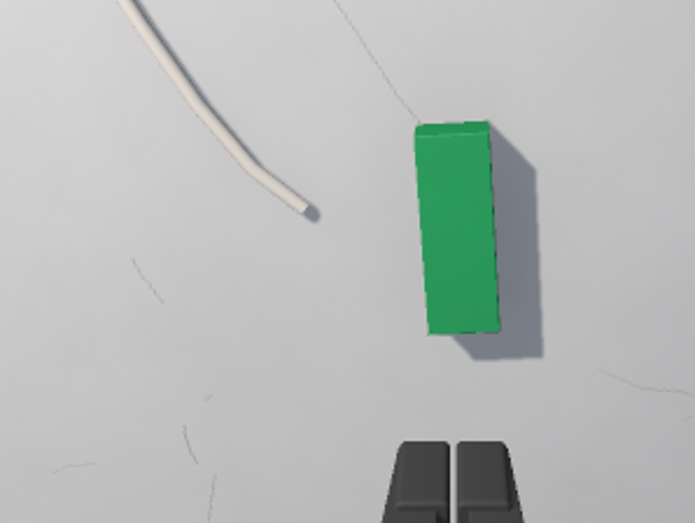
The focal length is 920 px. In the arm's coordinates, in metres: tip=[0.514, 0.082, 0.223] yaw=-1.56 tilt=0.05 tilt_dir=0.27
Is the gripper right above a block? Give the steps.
Block: at (458, 227)
Where the gripper would land: (460, 229)
Error right in the picture ~ -0.001 m
Error up in the picture ~ 0.000 m
Picture right, in the arm's axes = (cos(yaw), sin(yaw)) = (cos(-1.56), sin(-1.56)) = (0.011, -1.000)
Picture up, in the arm's axes = (-sin(yaw), cos(yaw)) = (1.000, 0.011)
Move = error right * picture right + error up * picture up = -0.001 * (0.011, -1.000) + 0.000 * (1.000, 0.011) = (0.000, 0.001) m
New position = tip + move = (0.514, 0.082) + (0.000, 0.001) = (0.514, 0.083) m
Distance to move = sqrt(0.000**2 + 0.001**2) = 0.001 m
Lined up (within 0.02 m)? 0.001 < 0.02, so yes
